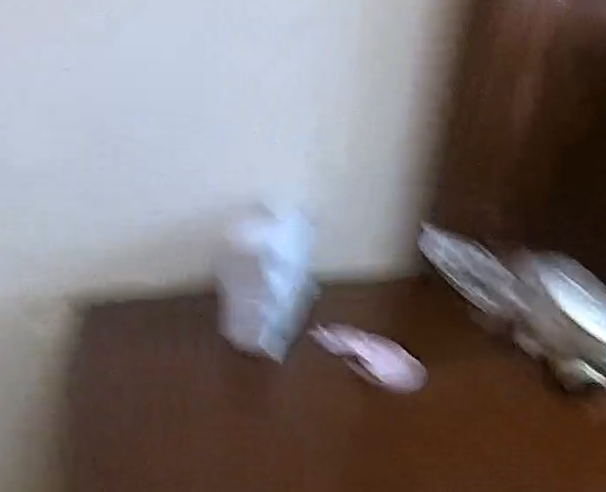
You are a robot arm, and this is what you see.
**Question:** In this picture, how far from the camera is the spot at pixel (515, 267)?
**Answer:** Roughly 0.376 m

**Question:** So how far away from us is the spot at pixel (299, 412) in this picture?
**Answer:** Roughly 0.293 m

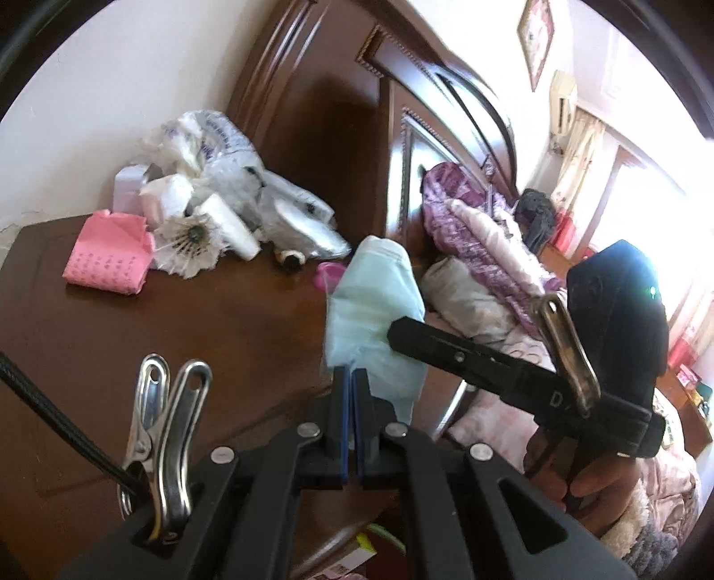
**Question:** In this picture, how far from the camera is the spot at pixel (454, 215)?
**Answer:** Roughly 0.469 m

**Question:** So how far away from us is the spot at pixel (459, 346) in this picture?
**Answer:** Roughly 0.111 m

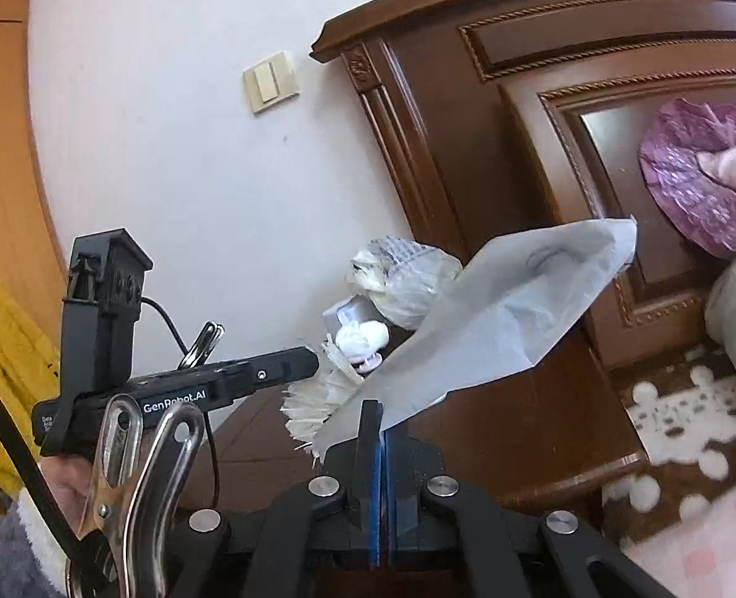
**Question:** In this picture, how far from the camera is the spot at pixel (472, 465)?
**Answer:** Roughly 0.235 m

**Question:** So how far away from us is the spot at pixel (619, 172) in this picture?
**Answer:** Roughly 0.317 m

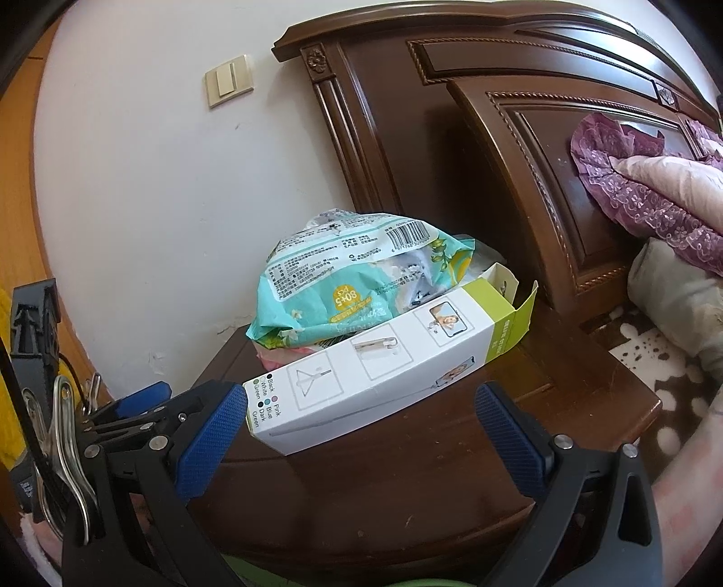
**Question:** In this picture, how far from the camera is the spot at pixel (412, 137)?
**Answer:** Roughly 0.357 m

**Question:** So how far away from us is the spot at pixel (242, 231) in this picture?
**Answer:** Roughly 0.434 m

